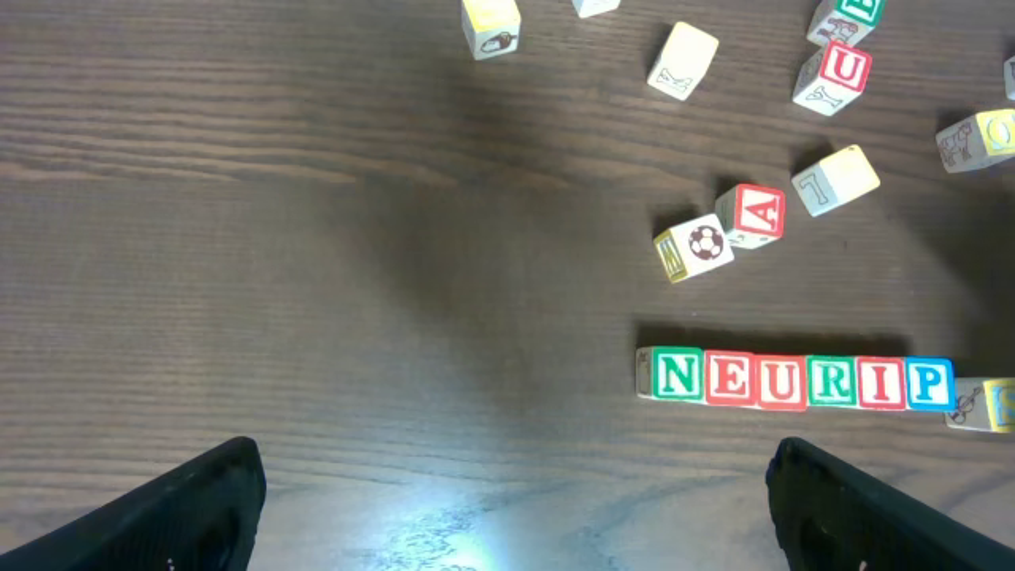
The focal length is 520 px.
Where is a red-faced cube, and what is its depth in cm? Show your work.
Location: (752, 205)
Edge pixels: (750, 184), (750, 248)
Span in pixels = 248 - 184 = 64 px
Physical span ≈ 3.8 cm
Depth = focal length × physical span / span in pixels = 520 × 3.8 / 64 = 30.9 cm
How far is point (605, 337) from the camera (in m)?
0.316
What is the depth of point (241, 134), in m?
0.321
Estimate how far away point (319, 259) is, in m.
0.312
